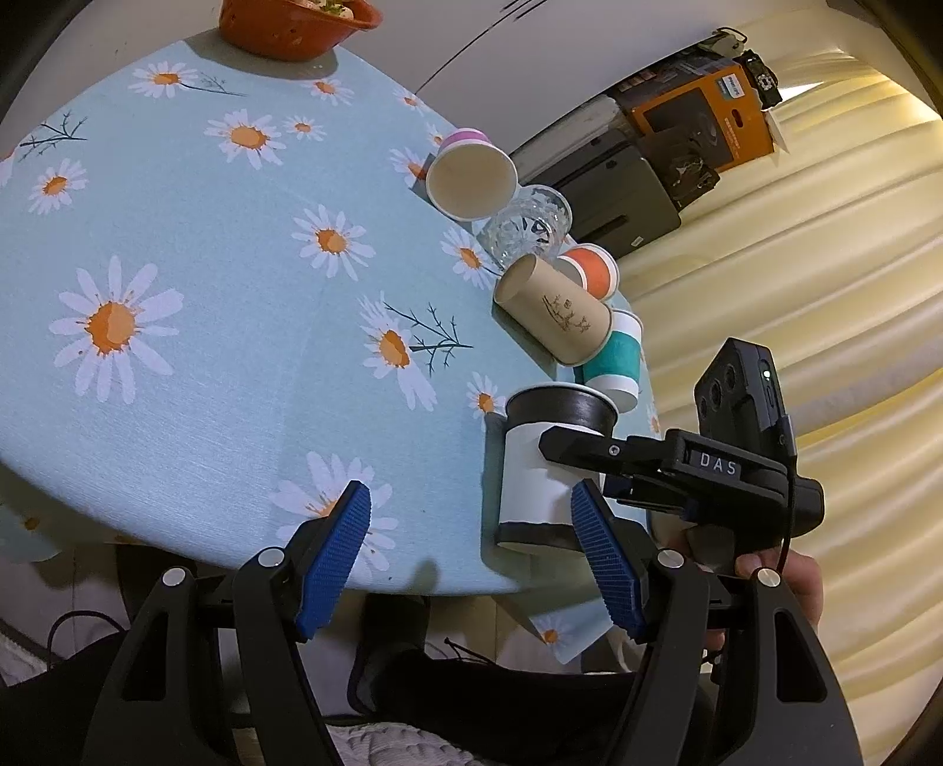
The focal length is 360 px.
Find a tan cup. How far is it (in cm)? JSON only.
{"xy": [551, 307], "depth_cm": 27.3}
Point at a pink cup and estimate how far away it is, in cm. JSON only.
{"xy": [470, 179], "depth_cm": 26.4}
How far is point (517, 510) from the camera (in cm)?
18.8
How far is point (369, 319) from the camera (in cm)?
19.5
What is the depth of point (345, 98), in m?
0.244
